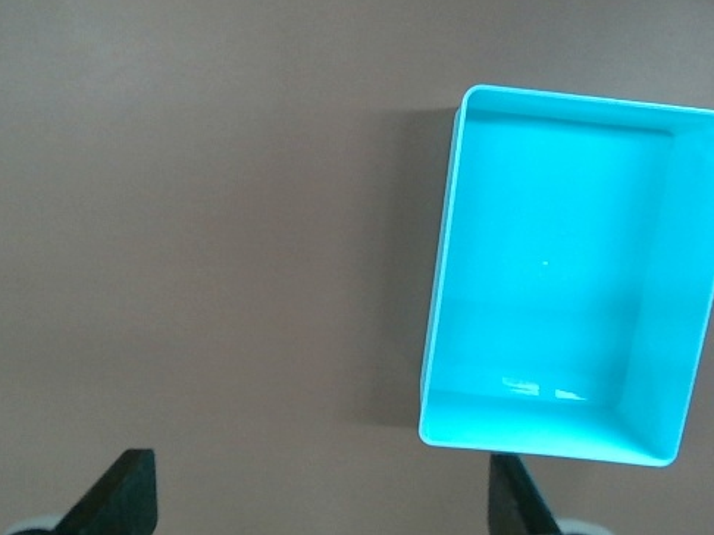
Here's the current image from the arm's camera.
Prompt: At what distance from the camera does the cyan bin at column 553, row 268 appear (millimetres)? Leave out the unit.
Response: 587

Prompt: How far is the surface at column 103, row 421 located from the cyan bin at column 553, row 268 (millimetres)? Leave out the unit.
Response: 514

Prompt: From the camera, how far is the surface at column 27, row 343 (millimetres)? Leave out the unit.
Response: 614

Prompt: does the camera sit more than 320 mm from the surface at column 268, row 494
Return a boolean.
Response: true

